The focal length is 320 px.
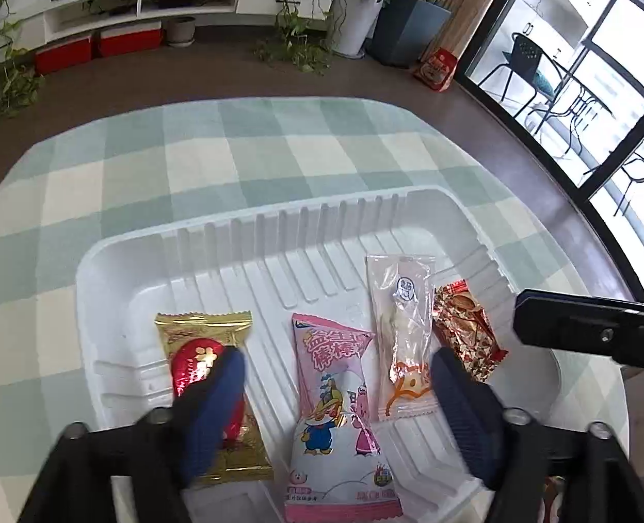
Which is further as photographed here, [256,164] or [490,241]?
[490,241]

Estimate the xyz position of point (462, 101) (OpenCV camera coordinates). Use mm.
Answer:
(976, -1136, 1893)

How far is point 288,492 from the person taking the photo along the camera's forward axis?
4.12 inches

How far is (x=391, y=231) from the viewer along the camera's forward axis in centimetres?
24.0

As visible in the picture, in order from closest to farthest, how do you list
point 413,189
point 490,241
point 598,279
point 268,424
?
1. point 268,424
2. point 413,189
3. point 490,241
4. point 598,279

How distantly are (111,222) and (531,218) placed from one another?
440 mm

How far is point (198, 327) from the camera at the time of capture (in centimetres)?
15.1

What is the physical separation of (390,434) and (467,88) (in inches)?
105.64

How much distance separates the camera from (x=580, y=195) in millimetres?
1604

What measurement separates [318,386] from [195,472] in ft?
0.277

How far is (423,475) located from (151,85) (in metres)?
1.478

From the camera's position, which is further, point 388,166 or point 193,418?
point 388,166

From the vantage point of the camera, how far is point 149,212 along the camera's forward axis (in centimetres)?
19.7

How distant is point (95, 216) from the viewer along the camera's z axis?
0.182 metres

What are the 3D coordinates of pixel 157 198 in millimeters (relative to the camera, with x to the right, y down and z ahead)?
(-118, -45, 204)

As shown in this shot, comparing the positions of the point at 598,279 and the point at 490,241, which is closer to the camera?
the point at 490,241

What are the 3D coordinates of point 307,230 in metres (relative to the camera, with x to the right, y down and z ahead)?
(-0.009, -0.020, 0.204)

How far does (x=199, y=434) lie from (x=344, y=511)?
7.4cm

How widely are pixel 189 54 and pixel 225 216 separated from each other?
1.603 m

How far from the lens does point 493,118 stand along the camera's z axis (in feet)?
6.393

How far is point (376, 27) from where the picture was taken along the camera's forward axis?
5.359 feet

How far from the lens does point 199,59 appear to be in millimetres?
1242

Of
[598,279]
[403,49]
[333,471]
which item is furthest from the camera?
[403,49]
